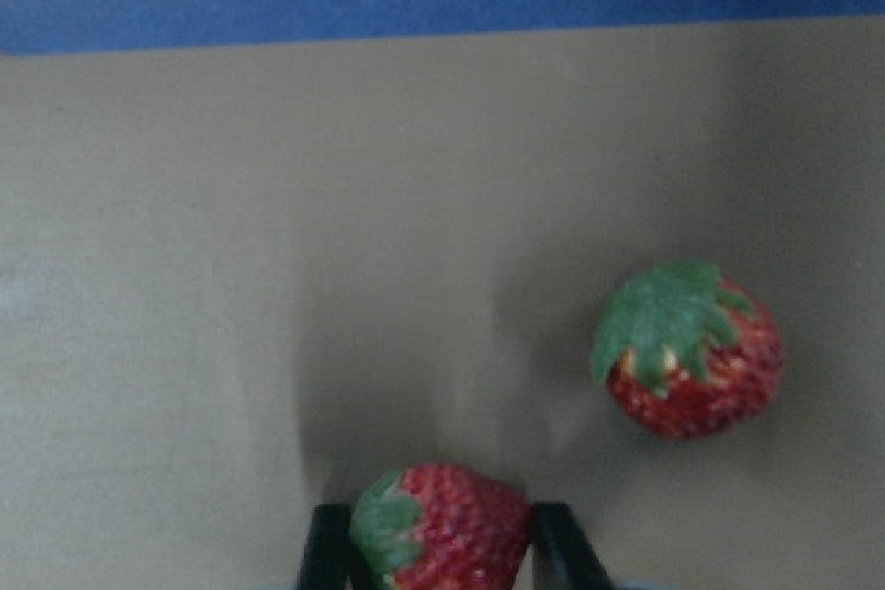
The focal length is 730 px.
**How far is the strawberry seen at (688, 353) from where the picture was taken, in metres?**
0.121 metres

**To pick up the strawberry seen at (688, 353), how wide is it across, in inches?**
1.2 inches

